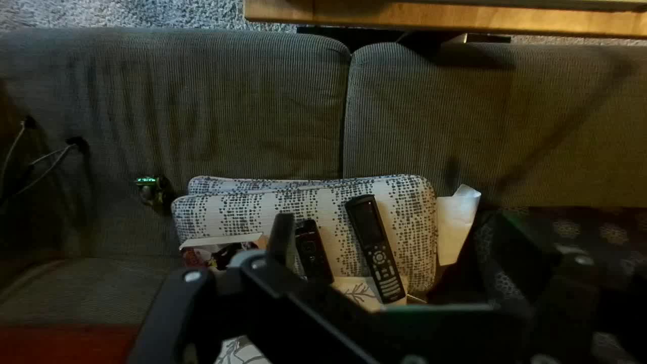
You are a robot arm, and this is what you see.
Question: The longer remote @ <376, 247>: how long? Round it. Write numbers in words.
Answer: twenty-two centimetres

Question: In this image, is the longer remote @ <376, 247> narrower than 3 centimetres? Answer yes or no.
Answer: no

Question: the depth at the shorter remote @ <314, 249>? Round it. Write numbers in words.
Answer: seventy-five centimetres

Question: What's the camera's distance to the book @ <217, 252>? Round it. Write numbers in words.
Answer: seventy-seven centimetres

